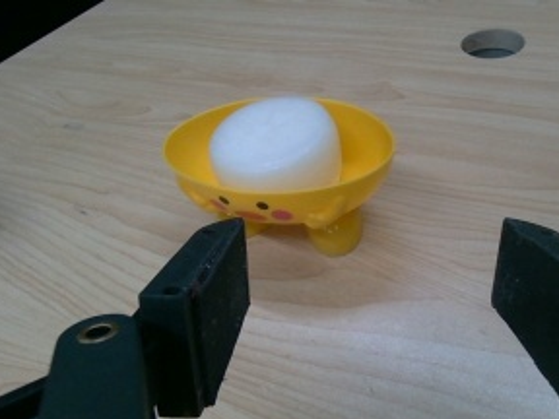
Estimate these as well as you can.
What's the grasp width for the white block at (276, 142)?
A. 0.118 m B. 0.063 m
B
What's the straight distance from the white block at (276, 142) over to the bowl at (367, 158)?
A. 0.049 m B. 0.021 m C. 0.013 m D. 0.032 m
A
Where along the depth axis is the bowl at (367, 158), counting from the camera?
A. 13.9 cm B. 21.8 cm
B
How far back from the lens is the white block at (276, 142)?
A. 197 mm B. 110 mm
A
